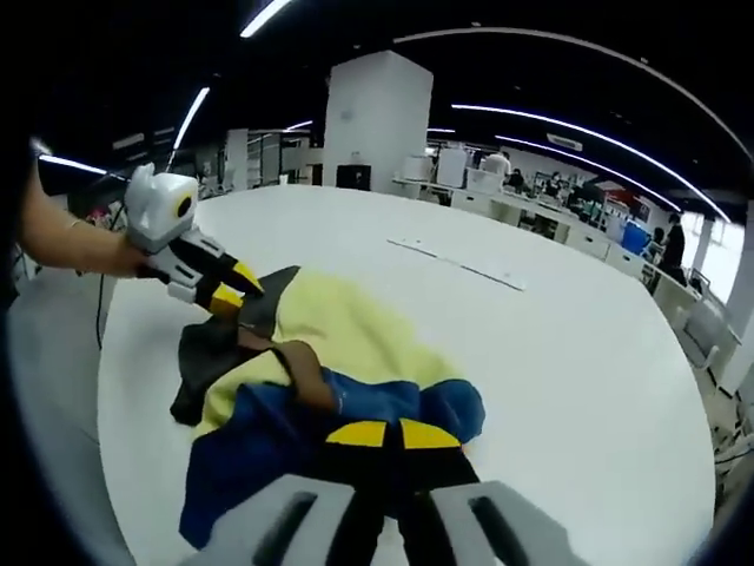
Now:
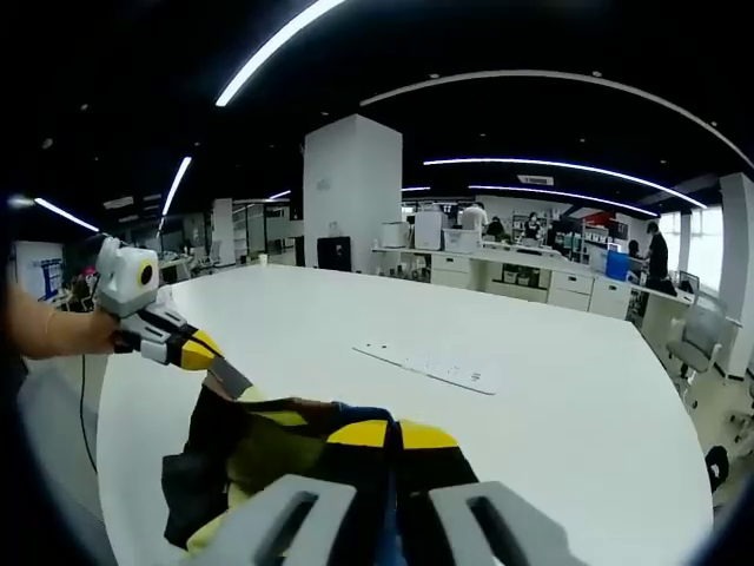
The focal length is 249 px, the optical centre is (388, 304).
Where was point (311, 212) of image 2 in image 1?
[332, 141]
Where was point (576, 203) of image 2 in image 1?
[602, 175]
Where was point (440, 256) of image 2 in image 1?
[460, 194]
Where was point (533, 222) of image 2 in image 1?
[555, 181]
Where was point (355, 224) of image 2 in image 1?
[377, 155]
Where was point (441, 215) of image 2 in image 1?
[466, 154]
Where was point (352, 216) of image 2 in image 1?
[375, 147]
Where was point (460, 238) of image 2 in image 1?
[482, 179]
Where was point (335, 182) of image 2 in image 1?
[360, 113]
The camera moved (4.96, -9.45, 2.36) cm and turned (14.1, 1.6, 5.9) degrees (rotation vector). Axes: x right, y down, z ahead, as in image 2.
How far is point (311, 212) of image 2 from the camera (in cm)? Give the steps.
Same point in image 1: (332, 141)
Lens distortion: too large to triangulate
Depth ≈ 304.4 cm
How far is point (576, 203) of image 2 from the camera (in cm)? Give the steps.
Same point in image 1: (602, 175)
Lens distortion: too large to triangulate
Depth ≈ 463.8 cm
